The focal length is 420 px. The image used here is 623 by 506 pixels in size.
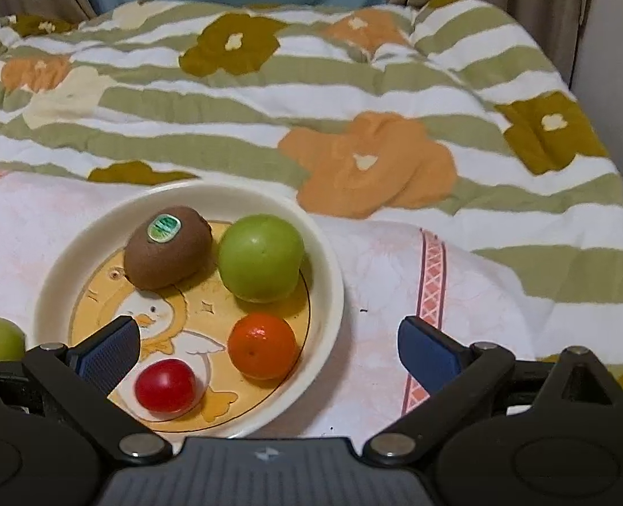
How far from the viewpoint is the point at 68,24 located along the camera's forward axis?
1.249 m

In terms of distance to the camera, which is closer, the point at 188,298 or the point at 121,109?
the point at 188,298

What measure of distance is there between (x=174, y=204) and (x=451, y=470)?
29.1 centimetres

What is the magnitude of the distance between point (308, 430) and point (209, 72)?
2.626 ft

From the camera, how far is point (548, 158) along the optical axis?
2.056 feet

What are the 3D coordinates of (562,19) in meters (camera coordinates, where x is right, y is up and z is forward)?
(0.775, 0.666, 0.970)

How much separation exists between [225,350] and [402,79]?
64.9cm

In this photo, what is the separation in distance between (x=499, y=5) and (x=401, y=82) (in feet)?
1.915

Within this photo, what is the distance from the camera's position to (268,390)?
230 mm

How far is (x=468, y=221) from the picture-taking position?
55.8 centimetres

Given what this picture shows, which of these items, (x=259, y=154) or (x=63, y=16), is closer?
(x=259, y=154)

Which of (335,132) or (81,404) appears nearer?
(81,404)

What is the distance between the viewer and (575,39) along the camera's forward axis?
0.997m

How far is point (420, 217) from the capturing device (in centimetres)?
58.1

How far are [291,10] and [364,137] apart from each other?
2.090 feet

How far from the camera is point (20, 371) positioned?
0.252 ft

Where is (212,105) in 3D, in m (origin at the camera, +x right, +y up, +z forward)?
(-0.183, 0.279, 0.758)

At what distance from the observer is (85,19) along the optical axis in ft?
4.200

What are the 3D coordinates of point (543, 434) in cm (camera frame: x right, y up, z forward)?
(3.9, -3.0, 5.8)

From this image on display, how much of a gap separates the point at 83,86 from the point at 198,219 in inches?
32.42

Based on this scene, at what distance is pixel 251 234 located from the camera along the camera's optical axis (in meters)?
0.246

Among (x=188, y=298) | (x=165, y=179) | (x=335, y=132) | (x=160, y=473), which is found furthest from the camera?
(x=335, y=132)

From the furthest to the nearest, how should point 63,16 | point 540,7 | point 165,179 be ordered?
point 63,16 > point 540,7 > point 165,179
